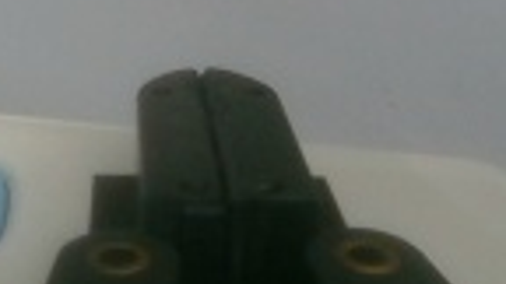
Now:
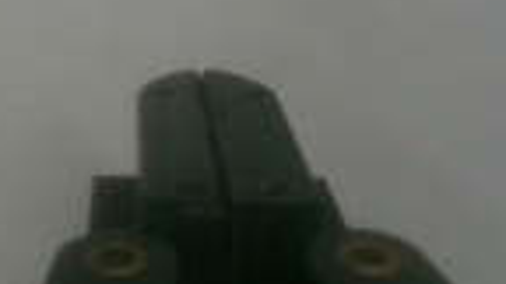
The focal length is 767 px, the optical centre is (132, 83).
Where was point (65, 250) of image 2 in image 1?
on the gripper
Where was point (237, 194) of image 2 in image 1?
on the gripper
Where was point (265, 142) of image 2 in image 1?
on the gripper
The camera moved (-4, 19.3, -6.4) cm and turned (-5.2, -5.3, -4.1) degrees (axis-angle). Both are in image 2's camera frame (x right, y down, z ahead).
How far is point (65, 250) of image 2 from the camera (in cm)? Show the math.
Match in image 1: it moves with the camera, so can't triangulate
Estimated depth: about 7.5 cm
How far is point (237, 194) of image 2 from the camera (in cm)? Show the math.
Match in image 1: it moves with the camera, so can't triangulate
Estimated depth: about 8.0 cm
